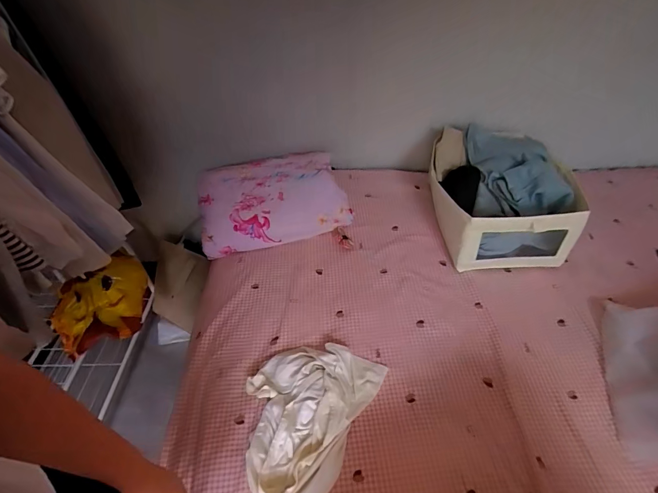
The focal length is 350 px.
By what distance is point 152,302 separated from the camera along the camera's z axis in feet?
4.377

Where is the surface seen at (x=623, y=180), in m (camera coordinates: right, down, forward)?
(0.995, -0.223, 1.183)

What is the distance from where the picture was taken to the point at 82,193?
2.530 feet

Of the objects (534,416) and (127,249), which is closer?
(534,416)

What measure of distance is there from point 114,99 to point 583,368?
1408mm

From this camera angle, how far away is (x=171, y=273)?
1.311m

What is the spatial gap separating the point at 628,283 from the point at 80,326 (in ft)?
4.902

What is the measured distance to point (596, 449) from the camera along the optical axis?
596mm

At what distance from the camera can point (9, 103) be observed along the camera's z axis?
2.077 feet

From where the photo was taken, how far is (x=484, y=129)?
1003 mm

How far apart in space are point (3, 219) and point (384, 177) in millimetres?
910

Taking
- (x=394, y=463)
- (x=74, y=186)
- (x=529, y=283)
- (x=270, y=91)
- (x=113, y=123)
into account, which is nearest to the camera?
(x=394, y=463)

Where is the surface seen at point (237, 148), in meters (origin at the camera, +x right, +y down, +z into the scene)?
(-0.280, -0.300, 1.069)

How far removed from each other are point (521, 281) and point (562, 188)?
248 mm

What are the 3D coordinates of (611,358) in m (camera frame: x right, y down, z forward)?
(0.561, 0.223, 0.695)

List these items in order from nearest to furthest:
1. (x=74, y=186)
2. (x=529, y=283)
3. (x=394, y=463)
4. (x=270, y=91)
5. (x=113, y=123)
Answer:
(x=394, y=463) < (x=270, y=91) < (x=74, y=186) < (x=529, y=283) < (x=113, y=123)

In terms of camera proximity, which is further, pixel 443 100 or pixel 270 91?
pixel 443 100

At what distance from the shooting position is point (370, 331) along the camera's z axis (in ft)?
2.458

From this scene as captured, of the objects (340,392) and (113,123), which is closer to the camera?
(340,392)

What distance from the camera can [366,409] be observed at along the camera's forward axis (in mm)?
638

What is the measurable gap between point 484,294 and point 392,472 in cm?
43.5

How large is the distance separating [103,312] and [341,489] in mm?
927

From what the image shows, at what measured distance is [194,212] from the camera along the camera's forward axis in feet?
4.473
